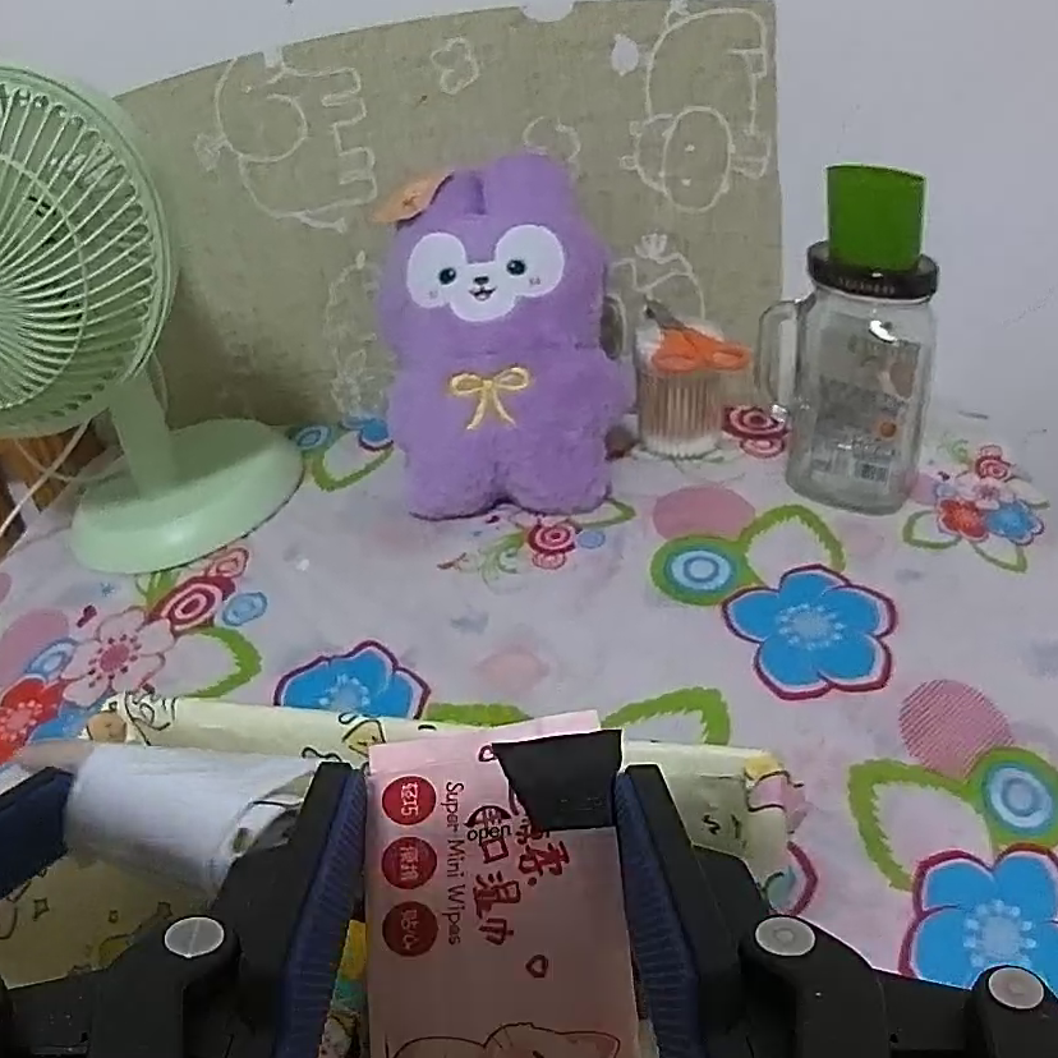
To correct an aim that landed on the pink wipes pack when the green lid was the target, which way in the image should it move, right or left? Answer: right
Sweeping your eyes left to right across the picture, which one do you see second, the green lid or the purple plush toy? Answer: the green lid
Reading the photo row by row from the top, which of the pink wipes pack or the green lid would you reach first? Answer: the green lid
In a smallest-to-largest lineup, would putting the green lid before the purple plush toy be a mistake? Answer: no
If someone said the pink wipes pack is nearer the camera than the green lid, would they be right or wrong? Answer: right
